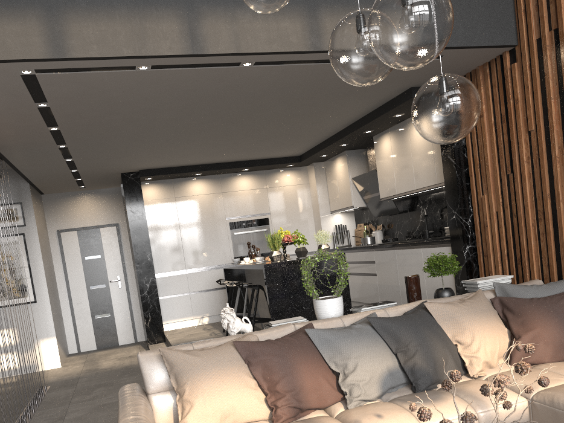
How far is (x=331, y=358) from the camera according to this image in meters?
2.98

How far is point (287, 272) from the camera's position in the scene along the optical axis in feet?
17.6

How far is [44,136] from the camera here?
17.0 feet

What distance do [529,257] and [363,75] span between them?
3.33m

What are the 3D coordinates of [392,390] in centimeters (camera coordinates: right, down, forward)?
(65, 104, 299)

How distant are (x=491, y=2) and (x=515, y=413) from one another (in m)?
3.22

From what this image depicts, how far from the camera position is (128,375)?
621 centimetres

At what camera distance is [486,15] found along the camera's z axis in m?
4.41

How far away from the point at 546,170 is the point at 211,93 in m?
2.76

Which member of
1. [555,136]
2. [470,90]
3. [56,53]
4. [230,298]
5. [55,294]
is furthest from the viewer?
[55,294]

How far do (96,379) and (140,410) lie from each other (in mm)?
4153

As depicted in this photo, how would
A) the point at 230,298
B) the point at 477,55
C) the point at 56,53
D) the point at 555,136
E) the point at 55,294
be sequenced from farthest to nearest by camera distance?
the point at 55,294 > the point at 230,298 > the point at 477,55 > the point at 555,136 > the point at 56,53

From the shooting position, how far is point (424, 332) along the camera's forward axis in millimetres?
3136

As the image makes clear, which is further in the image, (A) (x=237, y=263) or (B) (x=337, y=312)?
(A) (x=237, y=263)

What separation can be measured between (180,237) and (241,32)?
4871 mm

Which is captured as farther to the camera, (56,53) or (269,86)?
(269,86)

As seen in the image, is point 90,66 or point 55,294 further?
point 55,294

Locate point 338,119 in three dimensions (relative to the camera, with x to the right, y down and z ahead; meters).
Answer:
(0.64, -1.03, 6.25)

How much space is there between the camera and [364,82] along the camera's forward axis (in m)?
1.86

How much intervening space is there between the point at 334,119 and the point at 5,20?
367 centimetres

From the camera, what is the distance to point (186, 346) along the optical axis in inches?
121

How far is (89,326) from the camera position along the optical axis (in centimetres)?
866

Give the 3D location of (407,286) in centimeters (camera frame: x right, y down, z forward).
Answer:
(95, 56, 393)
